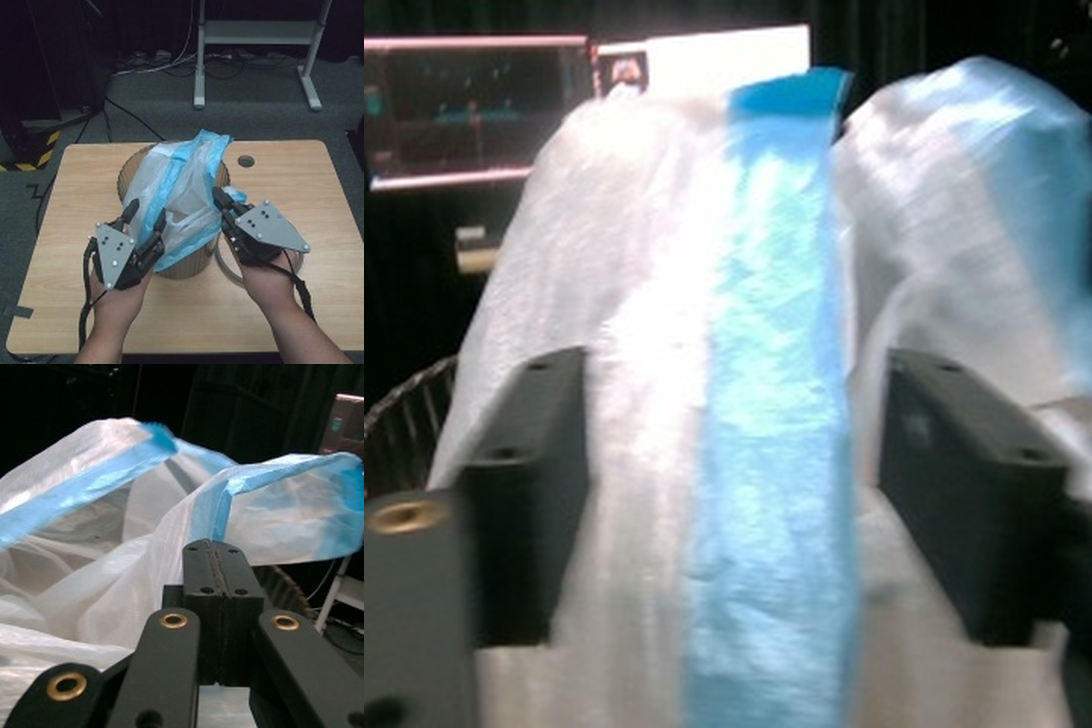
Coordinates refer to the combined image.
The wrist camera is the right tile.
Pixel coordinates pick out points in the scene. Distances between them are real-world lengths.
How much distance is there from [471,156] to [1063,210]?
174.2cm

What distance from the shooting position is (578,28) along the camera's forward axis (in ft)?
6.207

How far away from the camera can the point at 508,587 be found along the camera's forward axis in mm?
77

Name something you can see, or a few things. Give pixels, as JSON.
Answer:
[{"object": "blue band", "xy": [772, 398]}]

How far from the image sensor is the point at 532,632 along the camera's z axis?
8.0 cm

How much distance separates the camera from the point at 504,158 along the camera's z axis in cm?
169.3

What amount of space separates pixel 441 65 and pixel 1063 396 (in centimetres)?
179.2

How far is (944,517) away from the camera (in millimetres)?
84

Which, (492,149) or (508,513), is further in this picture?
(492,149)

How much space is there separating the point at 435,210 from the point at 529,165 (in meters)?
0.368

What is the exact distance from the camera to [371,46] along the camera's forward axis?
4.936 ft

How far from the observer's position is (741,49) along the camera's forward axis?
1.808m

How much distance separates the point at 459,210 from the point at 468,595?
1.969m

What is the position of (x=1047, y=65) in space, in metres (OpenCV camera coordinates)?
(0.638, -0.600, 1.375)

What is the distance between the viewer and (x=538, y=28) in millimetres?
1848

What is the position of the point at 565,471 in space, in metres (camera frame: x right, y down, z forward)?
(-0.022, 0.015, 0.089)

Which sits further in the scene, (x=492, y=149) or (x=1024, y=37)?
(x=492, y=149)

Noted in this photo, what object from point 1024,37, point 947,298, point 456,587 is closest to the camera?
point 456,587
